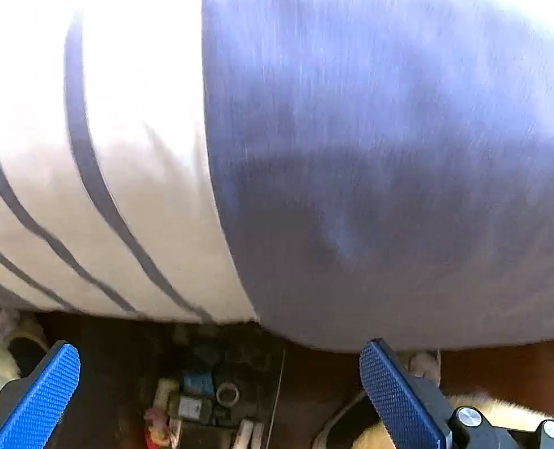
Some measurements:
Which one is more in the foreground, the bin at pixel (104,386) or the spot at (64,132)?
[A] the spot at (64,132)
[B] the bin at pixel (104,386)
[A] the spot at (64,132)
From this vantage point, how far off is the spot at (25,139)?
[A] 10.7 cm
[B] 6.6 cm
[A] 10.7 cm
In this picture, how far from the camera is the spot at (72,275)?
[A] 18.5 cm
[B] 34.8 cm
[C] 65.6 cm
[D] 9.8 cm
[A] 18.5 cm
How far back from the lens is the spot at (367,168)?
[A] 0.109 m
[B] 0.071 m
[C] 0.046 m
[A] 0.109 m
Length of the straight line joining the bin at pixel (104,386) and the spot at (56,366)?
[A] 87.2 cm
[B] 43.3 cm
[B] 43.3 cm
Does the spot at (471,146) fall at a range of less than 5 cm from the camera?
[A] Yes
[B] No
[B] No
